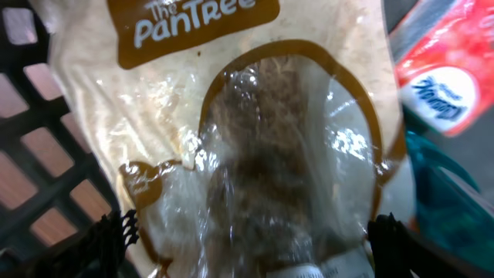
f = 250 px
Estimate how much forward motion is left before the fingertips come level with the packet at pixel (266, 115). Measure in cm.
3.1

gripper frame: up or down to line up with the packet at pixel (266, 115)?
up

